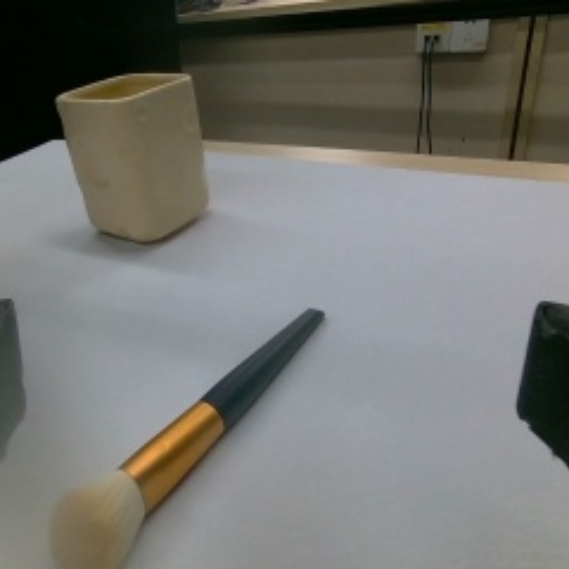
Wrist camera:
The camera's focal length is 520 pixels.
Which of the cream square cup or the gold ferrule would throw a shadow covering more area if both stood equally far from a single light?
the cream square cup
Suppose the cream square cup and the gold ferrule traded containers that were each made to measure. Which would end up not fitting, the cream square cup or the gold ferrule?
the cream square cup
